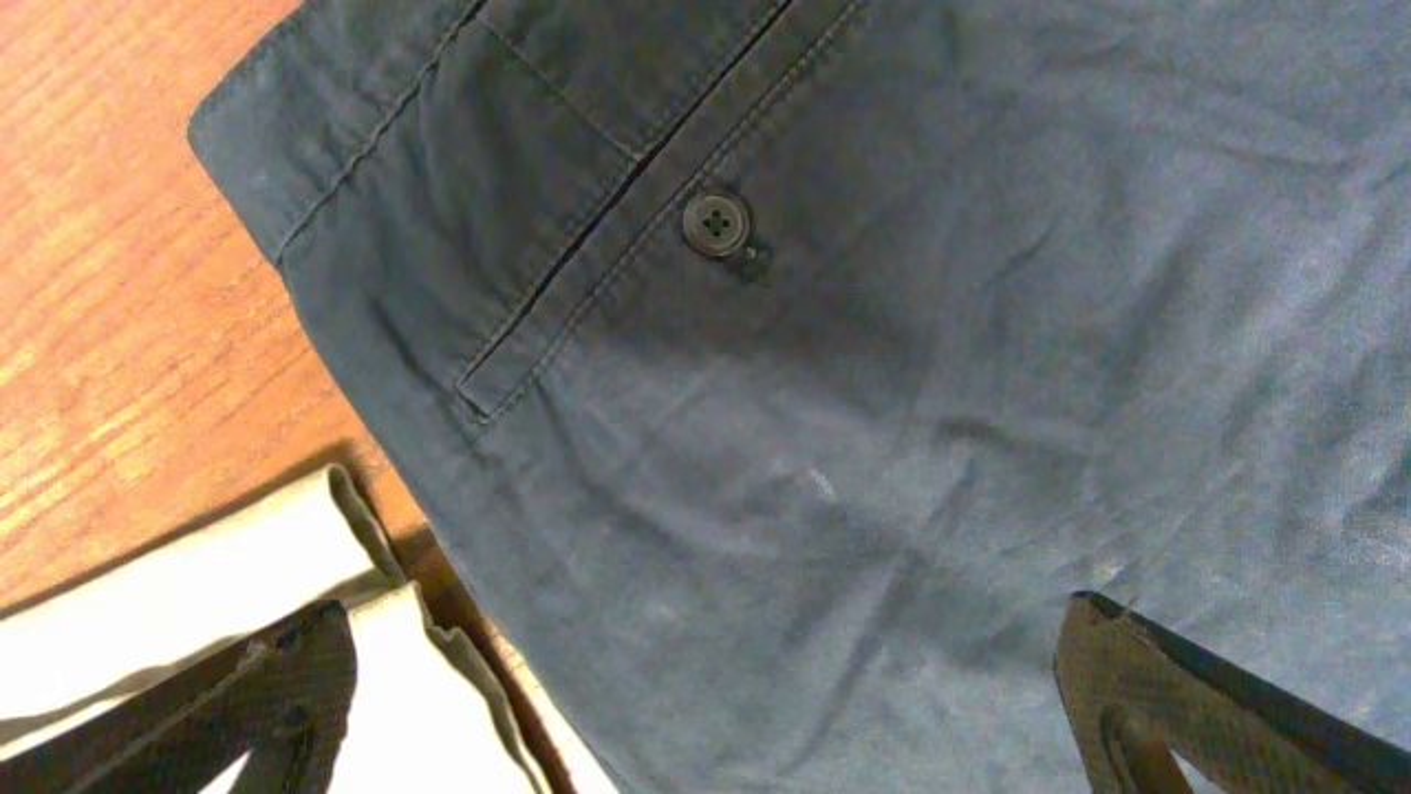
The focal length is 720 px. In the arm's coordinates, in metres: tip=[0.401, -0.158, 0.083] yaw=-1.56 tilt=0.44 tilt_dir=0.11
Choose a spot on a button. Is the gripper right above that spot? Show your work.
Button: pixel (717, 217)
Spot straight below the gripper: (714, 546)
Error right in the picture ≈ 0.000 m
Error up in the picture ≈ 0.076 m
Picture right, in the arm's axes = (cos(yaw), sin(yaw)) = (cos(-1.56), sin(-1.56)) = (0.011, -1.000)
Picture up, in the arm's axes = (-sin(yaw), cos(yaw)) = (1.000, 0.011)
Move = error right × picture right + error up × picture up = 0.000 × (0.011, -1.000) + 0.076 × (1.000, 0.011) = (0.076, 0.001) m
Target = tip + move = (0.401, -0.158) + (0.076, 0.001) = (0.477, -0.157) m
Length of the move = √(0.076² + 0.001²) = 0.076 m
Lined up (within 0.02 m)? 0.076 ≥ 0.02, so no
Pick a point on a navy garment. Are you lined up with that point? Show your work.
Navy garment: pixel (781, 488)
Spot straight below the gripper: (714, 546)
Error right in the picture ≈ 0.015 m
Error up in the picture ≈ 0.014 m
Picture right, in the arm's axes = (cos(yaw), sin(yaw)) = (cos(-1.56), sin(-1.56)) = (0.011, -1.000)
Picture up, in the arm's axes = (-sin(yaw), cos(yaw)) = (1.000, 0.011)
Move = error right × picture right + error up × picture up = 0.015 × (0.011, -1.000) + 0.014 × (1.000, 0.011) = (0.014, -0.015) m
Target = tip + move = (0.401, -0.158) + (0.014, -0.015) = (0.415, -0.173) m
Length of the move = √(0.014² + (-0.015)²) = 0.021 m
Lined up (within 0.02 m)? 0.021 ≥ 0.02, so no
